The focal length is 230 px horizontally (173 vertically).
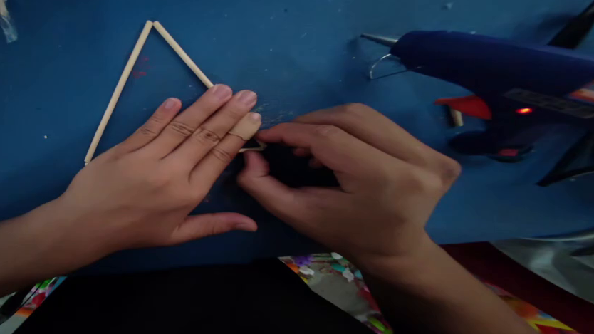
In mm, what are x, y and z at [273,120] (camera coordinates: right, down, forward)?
(-14, -46, 185)

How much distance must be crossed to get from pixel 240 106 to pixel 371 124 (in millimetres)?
72

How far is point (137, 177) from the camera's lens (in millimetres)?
113

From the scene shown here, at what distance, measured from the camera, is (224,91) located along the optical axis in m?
0.150

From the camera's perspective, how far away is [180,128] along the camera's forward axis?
137mm

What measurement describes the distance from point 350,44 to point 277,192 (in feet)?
0.476

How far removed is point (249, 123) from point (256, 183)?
0.056 metres

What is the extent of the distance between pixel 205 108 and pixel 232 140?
3.4cm

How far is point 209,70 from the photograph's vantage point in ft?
0.489

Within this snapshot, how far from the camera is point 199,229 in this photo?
15.6 cm

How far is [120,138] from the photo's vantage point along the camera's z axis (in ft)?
0.439

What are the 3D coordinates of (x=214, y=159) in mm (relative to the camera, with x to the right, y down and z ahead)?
(-49, -6, 152)

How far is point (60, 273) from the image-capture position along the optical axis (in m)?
0.102

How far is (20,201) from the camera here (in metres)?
0.106

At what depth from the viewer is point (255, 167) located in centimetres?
16.9

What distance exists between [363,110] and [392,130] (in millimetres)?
19

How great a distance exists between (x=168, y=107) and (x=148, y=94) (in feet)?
0.079

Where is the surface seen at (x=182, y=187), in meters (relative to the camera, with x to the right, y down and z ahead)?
(-0.062, 0.018, 0.129)
